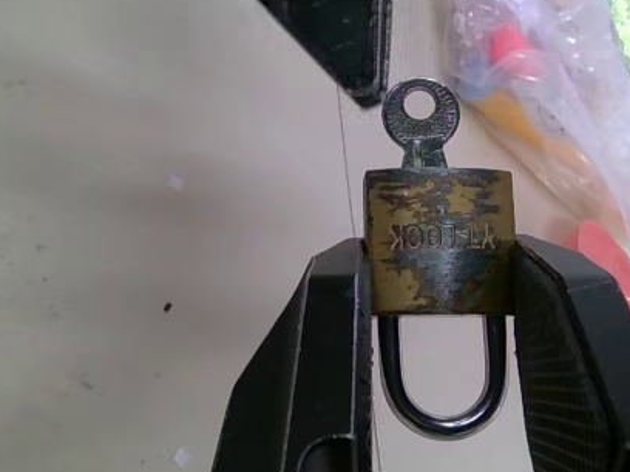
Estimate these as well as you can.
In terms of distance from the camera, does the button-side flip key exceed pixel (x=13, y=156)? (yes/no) not in frame
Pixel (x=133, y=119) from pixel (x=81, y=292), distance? 2.8 inches
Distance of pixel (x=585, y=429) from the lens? 2.4 inches
